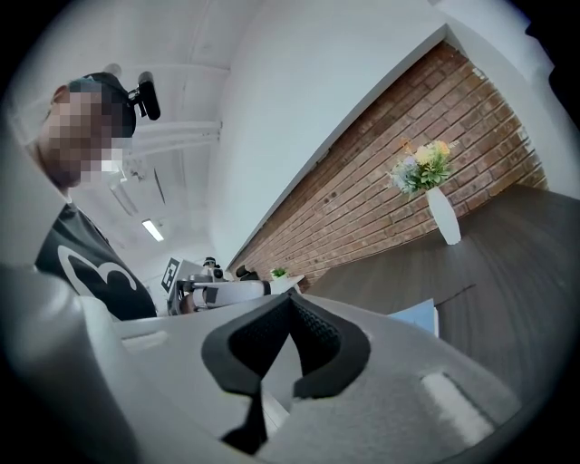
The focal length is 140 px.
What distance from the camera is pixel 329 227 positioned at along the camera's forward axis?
0.915m

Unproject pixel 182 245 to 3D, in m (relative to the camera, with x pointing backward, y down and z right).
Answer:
(-3.449, 0.503, -3.231)

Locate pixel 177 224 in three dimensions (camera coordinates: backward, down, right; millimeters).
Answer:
(-3157, -112, -3154)

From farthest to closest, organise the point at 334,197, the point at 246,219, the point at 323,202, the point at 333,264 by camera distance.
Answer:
1. the point at 246,219
2. the point at 333,264
3. the point at 323,202
4. the point at 334,197

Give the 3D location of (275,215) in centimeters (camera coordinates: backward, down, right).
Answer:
(-131.6, -12.8, -14.4)

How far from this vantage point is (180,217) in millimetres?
2974

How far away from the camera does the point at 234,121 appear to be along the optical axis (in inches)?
44.27

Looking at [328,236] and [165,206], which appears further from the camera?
[165,206]

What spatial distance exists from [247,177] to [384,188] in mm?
1130

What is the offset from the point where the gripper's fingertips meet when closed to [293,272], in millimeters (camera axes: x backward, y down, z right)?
(-1303, 415, 33)

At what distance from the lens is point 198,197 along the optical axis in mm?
2722

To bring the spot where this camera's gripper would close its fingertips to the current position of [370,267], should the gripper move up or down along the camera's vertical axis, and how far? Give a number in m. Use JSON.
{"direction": "down", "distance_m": 0.142}

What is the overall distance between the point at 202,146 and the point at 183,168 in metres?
0.546

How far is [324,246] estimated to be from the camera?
0.990m

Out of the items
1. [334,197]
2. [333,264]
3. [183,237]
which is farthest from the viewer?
[183,237]

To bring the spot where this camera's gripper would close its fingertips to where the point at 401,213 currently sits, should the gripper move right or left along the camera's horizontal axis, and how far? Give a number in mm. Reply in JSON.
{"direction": "right", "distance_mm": 547}

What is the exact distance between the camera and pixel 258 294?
154 mm

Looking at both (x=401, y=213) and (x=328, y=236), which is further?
(x=328, y=236)

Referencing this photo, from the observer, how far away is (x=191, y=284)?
16.0 cm

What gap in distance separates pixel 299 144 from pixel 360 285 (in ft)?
2.591

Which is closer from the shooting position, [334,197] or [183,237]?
[334,197]

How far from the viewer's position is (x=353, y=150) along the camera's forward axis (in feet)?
2.071

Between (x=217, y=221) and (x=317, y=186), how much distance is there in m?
2.512

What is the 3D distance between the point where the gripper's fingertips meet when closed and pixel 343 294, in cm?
53.0

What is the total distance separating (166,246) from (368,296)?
15.993 feet

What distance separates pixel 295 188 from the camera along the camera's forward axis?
1015 mm

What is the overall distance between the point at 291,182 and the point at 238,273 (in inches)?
84.66
